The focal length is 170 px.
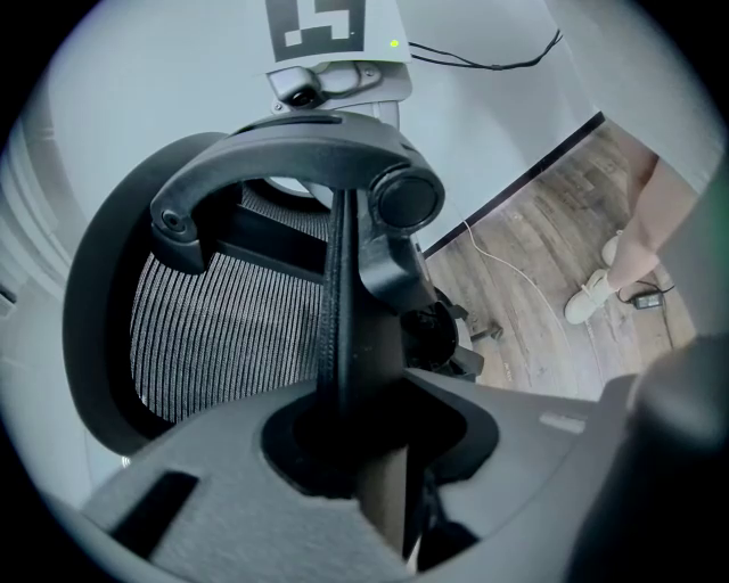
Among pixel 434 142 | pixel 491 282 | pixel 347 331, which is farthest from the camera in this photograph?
pixel 491 282

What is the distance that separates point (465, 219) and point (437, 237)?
0.225m

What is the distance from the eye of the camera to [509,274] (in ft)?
2.555

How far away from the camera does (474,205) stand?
891mm

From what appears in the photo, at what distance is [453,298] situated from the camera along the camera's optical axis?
1061 millimetres

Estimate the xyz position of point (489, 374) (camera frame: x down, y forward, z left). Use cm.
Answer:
(45.9, 76.8, -65.7)

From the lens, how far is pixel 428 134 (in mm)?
578

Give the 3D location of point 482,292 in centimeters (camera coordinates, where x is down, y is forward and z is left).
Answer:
(1.3, 90.3, -66.9)

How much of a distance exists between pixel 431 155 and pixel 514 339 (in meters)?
0.994

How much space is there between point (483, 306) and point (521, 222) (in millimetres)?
534

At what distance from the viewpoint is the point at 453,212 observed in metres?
0.945

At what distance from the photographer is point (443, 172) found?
728mm

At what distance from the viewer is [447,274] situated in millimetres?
1138

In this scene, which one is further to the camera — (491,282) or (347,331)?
(491,282)

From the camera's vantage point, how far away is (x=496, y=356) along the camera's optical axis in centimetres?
76.1

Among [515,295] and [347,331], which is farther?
[515,295]

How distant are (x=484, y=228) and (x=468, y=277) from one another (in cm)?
33.3

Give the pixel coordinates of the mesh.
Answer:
(216,331)
